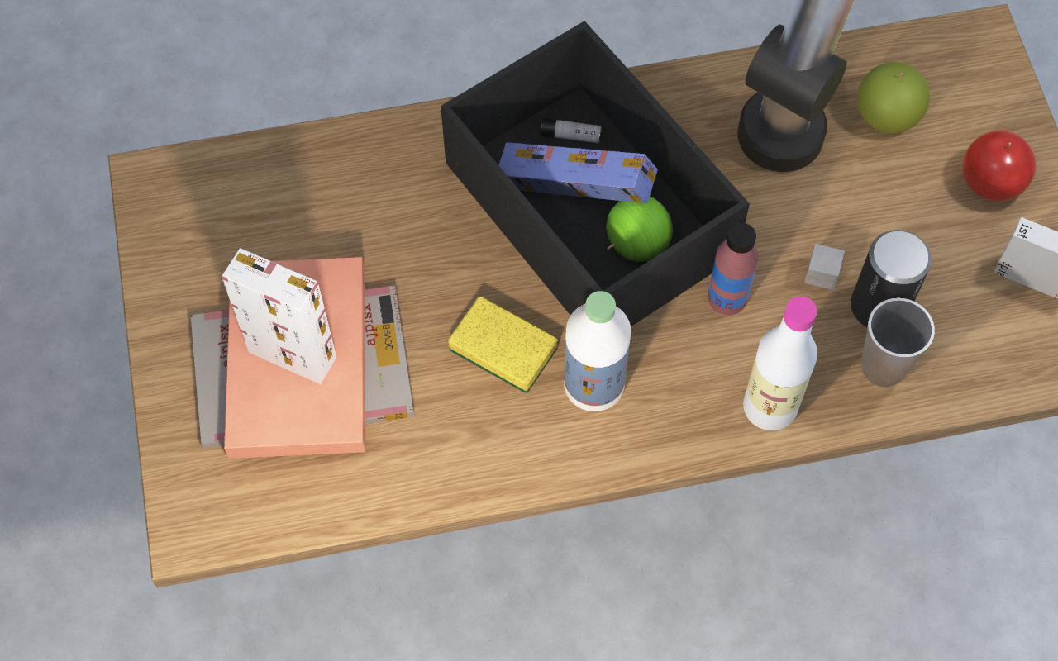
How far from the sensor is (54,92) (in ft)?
9.437

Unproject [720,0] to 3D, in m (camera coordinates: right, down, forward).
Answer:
(0.345, -0.596, 2.962)

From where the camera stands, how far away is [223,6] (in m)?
2.958

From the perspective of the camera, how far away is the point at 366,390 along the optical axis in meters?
1.797

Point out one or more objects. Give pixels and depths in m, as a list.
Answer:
- bottle [596, 353]: 1.675 m
- cup [897, 335]: 1.802 m

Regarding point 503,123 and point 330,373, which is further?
point 503,123

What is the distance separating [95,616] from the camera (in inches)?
96.81

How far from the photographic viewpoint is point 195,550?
5.675ft

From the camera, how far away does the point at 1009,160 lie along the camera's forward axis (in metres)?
1.855

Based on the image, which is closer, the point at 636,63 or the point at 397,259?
the point at 397,259

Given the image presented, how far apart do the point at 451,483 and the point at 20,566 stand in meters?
1.024

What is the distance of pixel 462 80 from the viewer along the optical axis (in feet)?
9.467

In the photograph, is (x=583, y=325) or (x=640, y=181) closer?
(x=583, y=325)

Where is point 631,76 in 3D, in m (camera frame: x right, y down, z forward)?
(0.116, -0.286, 1.850)

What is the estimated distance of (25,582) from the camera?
2482mm

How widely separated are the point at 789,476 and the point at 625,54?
2.735ft

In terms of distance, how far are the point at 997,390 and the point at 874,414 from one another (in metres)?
0.140

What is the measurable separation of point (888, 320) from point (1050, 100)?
126.5 centimetres
